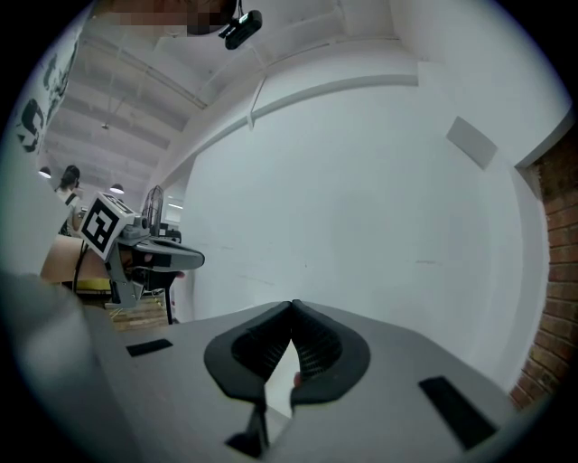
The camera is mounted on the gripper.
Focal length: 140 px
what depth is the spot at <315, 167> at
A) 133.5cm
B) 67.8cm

B

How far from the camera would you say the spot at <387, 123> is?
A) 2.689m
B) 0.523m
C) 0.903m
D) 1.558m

B

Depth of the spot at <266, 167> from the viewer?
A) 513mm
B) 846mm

B

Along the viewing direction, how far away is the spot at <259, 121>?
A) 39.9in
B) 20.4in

A

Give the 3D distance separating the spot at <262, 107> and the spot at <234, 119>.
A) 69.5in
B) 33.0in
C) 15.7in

C

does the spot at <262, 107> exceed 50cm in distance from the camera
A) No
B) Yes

B

